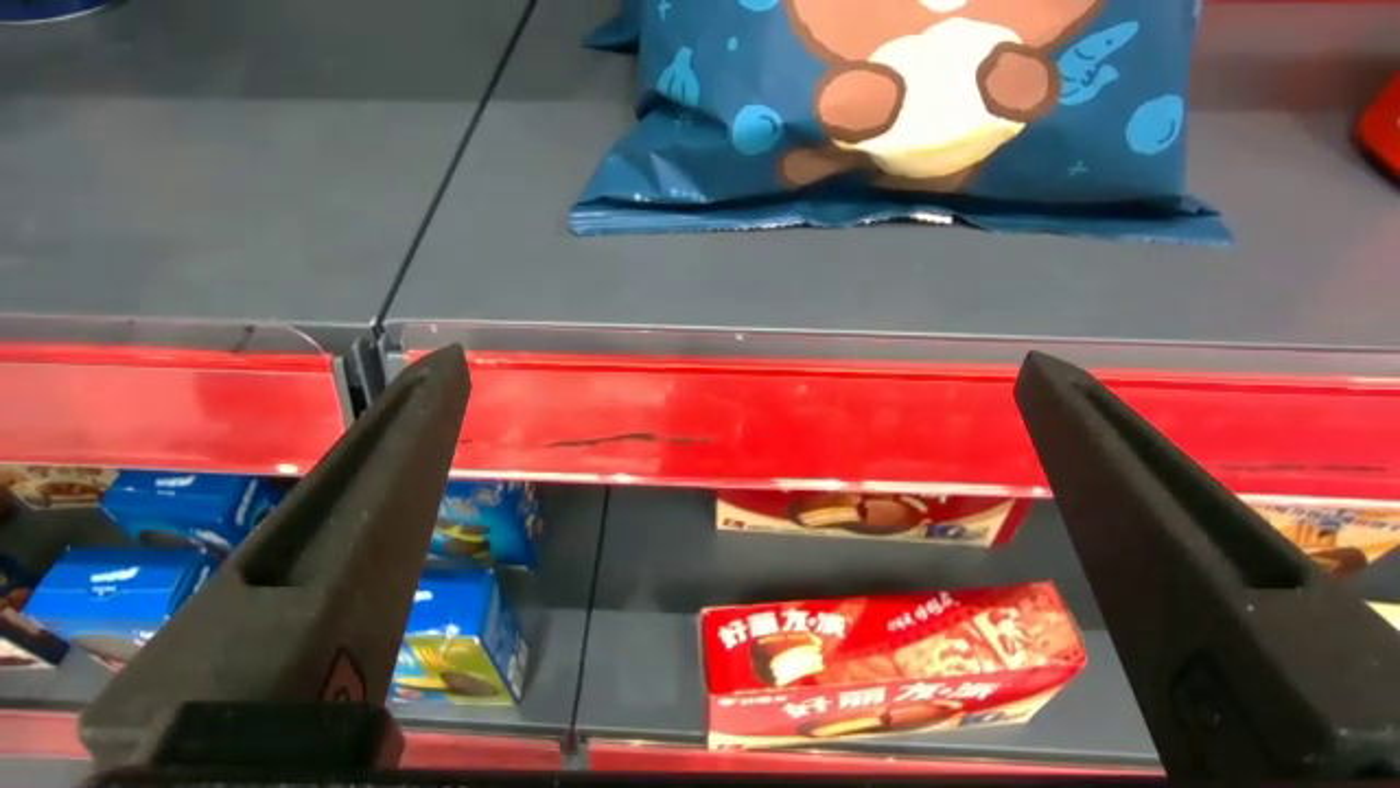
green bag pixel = not found
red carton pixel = 887,646
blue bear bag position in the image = 897,99
